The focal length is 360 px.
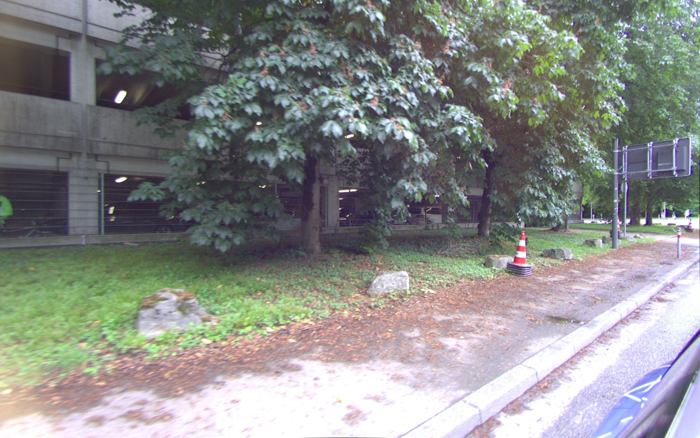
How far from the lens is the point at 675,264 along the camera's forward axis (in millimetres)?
9876

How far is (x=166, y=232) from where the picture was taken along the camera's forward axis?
1017 centimetres

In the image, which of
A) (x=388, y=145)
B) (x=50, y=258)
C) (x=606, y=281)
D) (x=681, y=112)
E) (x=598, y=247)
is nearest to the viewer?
(x=388, y=145)

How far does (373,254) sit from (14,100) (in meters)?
8.90

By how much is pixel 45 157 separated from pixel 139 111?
16.6ft

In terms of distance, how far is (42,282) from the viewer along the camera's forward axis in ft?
16.0

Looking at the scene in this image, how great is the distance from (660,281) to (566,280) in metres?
1.94

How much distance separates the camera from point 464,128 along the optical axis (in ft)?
14.8

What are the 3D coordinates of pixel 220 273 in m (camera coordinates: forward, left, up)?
(5.94, 2.05, -0.92)

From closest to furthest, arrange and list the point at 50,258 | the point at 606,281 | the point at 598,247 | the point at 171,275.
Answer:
1. the point at 171,275
2. the point at 50,258
3. the point at 606,281
4. the point at 598,247

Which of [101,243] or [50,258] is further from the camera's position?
[101,243]

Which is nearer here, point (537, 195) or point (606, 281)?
point (606, 281)

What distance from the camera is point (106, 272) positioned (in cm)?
559

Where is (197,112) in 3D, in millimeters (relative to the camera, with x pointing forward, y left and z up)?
(4145, 1691, 1127)

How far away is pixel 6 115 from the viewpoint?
26.6ft

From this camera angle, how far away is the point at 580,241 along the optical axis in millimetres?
14328

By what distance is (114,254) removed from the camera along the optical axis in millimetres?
7132

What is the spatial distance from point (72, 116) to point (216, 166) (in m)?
6.05

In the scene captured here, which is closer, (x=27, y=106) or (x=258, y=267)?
(x=258, y=267)

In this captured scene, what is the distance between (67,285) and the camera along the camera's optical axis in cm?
474

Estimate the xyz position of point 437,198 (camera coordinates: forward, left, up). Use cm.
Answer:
(681, -174, 29)

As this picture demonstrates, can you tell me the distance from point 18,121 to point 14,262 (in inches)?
156

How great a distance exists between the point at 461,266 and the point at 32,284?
762 cm
